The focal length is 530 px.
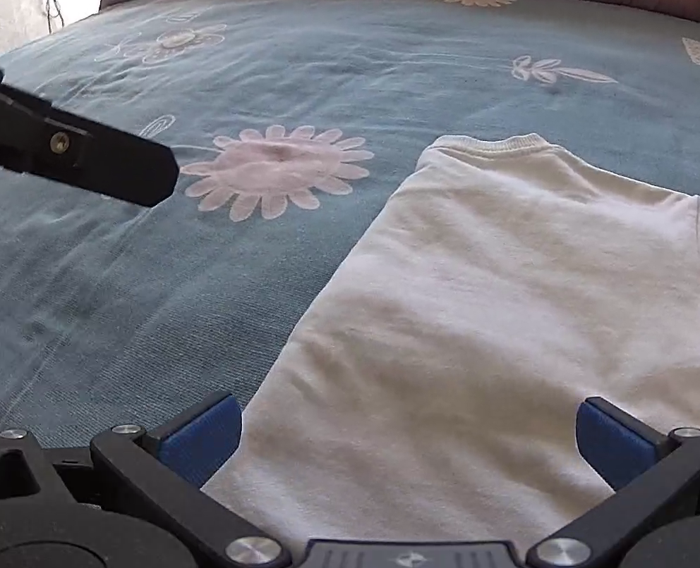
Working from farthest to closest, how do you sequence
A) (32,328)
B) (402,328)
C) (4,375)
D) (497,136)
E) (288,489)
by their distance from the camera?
(497,136) > (32,328) > (4,375) > (402,328) > (288,489)

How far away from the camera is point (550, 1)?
74.9cm

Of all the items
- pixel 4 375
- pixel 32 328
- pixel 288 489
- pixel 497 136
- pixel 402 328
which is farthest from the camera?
pixel 497 136

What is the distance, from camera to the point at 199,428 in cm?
11.0

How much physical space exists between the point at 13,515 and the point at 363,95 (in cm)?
47.1

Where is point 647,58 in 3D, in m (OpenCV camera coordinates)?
(0.351, -0.275, 0.517)

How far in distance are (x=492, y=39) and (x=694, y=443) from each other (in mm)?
619

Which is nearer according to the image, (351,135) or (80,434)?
(80,434)

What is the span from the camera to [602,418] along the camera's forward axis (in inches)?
4.26

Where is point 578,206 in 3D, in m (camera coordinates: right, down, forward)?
(0.119, -0.041, 0.256)

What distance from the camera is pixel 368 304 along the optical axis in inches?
8.59

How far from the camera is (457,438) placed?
17.9 cm

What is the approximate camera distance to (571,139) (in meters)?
0.373

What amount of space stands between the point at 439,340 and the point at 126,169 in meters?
0.130

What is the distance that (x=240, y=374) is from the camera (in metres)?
0.238

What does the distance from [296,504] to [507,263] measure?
139 millimetres

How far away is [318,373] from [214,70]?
48.5 centimetres

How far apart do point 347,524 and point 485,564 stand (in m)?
0.123

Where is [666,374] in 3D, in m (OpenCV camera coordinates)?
(0.118, 0.035, 0.170)

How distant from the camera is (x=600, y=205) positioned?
26.2cm

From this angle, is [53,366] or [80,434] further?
[53,366]

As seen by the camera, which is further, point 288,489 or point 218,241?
point 218,241

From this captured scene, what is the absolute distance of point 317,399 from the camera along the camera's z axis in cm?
19.4
